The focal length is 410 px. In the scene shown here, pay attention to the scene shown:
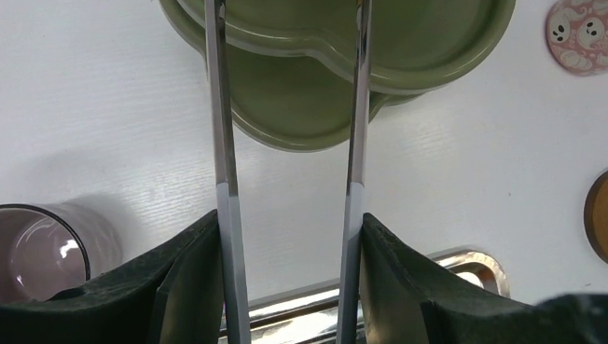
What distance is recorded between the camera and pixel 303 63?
0.357 metres

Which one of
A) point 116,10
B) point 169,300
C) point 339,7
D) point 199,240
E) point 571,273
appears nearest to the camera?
point 169,300

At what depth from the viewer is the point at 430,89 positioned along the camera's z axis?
0.237 m

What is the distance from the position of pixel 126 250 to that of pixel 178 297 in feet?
0.901

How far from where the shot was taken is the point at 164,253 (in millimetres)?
101

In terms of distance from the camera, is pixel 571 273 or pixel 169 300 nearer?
pixel 169 300

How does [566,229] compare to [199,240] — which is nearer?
[199,240]

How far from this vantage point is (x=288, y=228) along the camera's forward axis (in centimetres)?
35.4

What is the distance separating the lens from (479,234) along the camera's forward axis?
386 millimetres

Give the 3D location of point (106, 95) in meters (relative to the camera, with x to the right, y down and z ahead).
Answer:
(-0.163, -0.063, 0.335)

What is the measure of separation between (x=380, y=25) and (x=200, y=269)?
18.5 centimetres

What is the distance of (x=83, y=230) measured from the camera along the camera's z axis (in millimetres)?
262

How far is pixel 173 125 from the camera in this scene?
343 millimetres

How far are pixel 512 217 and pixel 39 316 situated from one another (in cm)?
42.1

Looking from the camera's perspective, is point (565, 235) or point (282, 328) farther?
point (565, 235)

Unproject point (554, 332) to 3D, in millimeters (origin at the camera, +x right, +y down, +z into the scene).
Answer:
(21, 13, 33)

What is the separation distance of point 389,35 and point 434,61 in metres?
0.031

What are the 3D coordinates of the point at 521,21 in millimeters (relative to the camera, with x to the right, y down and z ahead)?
(223, -154, 409)

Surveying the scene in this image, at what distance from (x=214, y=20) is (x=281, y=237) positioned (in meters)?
0.232

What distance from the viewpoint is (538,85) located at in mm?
407

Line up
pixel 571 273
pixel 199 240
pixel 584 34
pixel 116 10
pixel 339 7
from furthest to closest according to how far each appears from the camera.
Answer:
pixel 571 273 → pixel 584 34 → pixel 116 10 → pixel 339 7 → pixel 199 240

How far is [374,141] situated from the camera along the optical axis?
0.373 metres

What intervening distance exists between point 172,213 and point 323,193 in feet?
0.427
